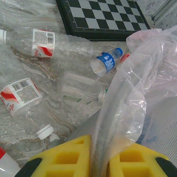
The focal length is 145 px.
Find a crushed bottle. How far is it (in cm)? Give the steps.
Position in the image: (18, 96)
Edge pixels: (1, 98), (28, 77)
Apparent size = √((28 − 1)² + (98 − 77)²) = 34 px
True size ≈ 6.4 cm
Distance = focal length × true size / apparent size = 145 × 6.4 / 34 = 27.3 cm
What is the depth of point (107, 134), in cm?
7.0
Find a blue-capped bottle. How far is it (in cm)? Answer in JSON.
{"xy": [105, 63], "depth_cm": 39.3}
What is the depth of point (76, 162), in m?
0.065
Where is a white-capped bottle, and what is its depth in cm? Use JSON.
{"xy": [44, 41], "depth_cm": 33.2}
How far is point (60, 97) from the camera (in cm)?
36.5
